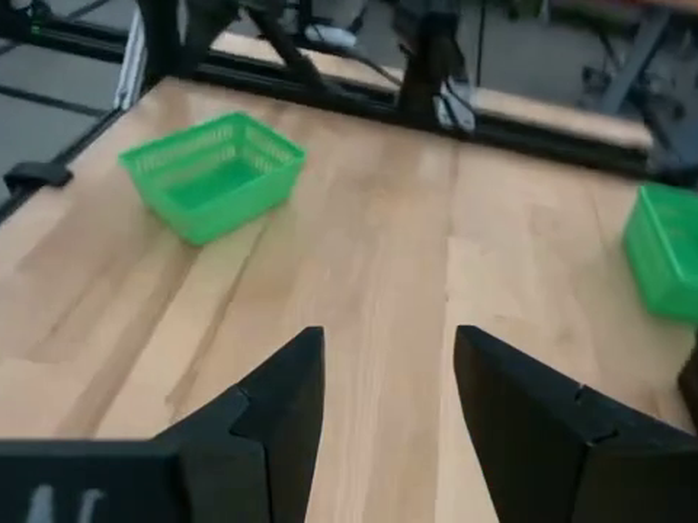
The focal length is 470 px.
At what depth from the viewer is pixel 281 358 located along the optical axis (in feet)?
0.284

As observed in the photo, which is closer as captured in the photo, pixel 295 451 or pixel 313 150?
pixel 295 451

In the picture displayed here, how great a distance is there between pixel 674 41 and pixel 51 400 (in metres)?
4.976

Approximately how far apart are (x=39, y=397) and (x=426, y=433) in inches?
10.73

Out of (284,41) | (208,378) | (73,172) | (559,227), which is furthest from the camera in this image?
(284,41)

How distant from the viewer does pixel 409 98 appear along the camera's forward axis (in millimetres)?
641

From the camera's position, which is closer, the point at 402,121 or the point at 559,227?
the point at 559,227

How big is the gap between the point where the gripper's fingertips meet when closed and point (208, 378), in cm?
27.3

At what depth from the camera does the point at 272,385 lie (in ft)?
0.242

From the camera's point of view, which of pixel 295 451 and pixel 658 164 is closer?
pixel 295 451

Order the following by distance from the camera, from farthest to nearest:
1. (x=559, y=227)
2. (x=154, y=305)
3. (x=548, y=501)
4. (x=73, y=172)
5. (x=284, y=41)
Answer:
(x=284, y=41), (x=559, y=227), (x=73, y=172), (x=154, y=305), (x=548, y=501)

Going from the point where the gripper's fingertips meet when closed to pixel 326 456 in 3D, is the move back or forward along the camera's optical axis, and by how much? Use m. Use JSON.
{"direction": "forward", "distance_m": 0.212}

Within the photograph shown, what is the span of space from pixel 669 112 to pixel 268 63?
3.333m

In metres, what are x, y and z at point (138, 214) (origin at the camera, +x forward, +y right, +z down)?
(0.462, -0.207, -0.046)

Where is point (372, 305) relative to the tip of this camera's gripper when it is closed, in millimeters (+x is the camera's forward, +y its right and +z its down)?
(315, 12, 20)

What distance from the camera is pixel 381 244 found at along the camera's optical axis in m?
0.483

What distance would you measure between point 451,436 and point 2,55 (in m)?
3.041

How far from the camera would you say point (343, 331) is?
1.305ft

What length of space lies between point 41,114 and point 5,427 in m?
2.272

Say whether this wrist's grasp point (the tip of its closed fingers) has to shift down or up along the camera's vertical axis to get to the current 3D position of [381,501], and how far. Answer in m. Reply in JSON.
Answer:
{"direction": "down", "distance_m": 0.138}

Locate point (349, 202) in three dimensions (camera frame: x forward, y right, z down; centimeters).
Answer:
(52.4, 0.1, -6.5)

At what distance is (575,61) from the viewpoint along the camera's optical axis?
11.407ft

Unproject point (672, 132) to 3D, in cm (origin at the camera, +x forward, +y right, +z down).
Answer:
(288.2, 197.4, -78.6)

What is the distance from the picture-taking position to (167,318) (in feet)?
1.249

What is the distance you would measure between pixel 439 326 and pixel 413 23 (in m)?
0.376

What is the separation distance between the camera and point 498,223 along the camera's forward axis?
53.9 cm

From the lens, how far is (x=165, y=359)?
35.5 centimetres
